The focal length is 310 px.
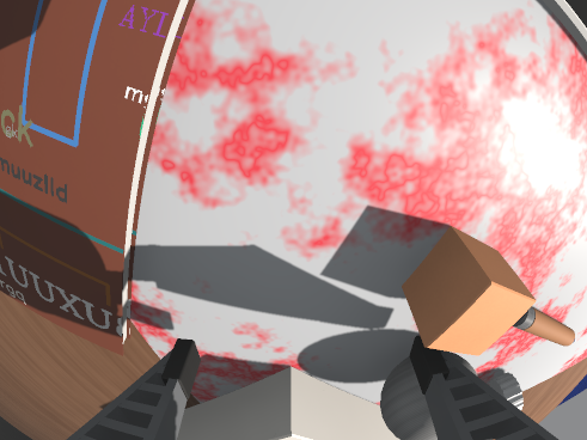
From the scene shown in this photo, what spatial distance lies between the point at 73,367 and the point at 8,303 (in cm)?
5.6

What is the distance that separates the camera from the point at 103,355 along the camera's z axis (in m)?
0.127

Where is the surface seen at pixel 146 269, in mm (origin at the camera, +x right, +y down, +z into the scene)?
(-49, 17, 93)

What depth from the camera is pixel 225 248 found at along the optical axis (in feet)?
0.288

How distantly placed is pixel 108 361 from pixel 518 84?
206 mm

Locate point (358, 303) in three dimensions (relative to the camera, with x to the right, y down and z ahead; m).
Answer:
(0.022, 0.028, 0.100)

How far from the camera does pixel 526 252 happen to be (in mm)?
92

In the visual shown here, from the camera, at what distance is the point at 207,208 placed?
0.265ft

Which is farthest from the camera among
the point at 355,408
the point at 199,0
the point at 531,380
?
the point at 531,380

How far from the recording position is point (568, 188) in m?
0.077

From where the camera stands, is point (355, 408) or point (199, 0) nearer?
point (199, 0)

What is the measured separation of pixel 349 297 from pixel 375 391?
0.257 feet

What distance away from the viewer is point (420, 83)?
63mm

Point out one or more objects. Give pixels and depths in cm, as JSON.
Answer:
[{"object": "box", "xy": [293, 437], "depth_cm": 9.4}, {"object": "book", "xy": [50, 92], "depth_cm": 5.3}, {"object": "cube", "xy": [464, 295], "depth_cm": 6.9}, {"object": "marker", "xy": [545, 328], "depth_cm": 10.3}]

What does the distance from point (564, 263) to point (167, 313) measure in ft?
0.545

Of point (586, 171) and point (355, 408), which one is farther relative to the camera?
point (355, 408)

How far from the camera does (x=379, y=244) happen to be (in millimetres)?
87

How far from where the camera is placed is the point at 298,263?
0.091 metres
